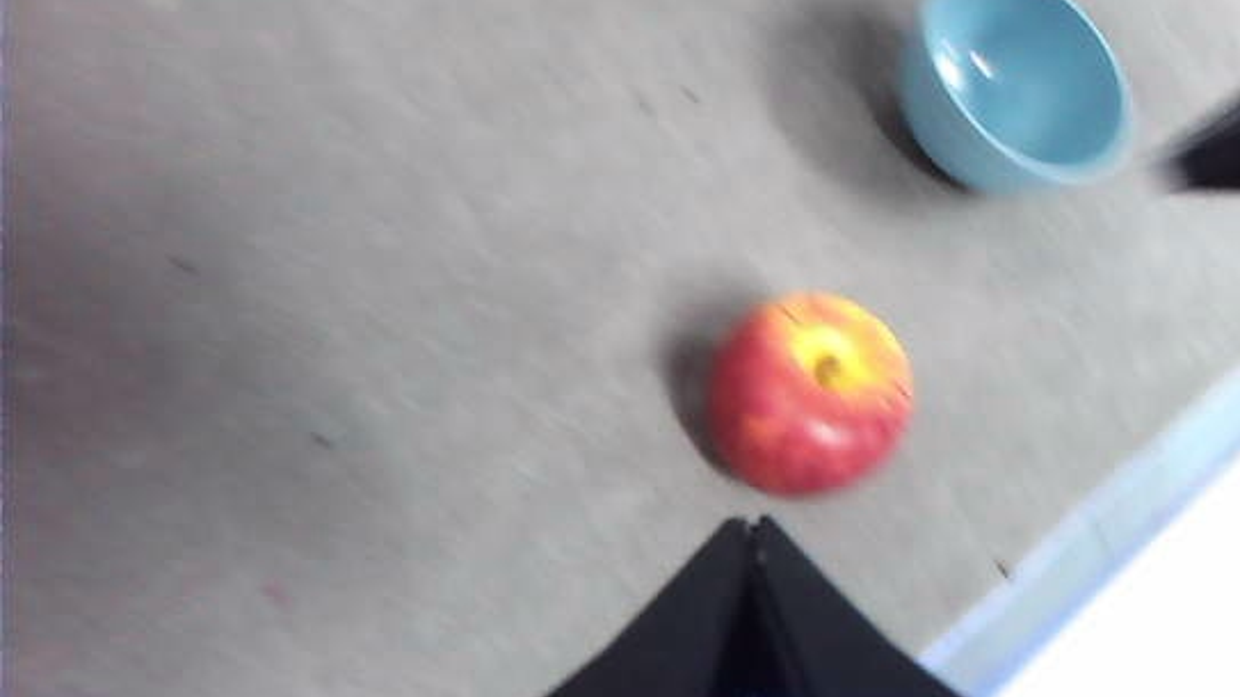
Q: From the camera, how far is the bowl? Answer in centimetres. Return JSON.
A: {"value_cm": 54}
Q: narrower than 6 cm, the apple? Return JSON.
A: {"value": false}
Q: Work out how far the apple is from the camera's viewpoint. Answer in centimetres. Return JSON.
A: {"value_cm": 38}
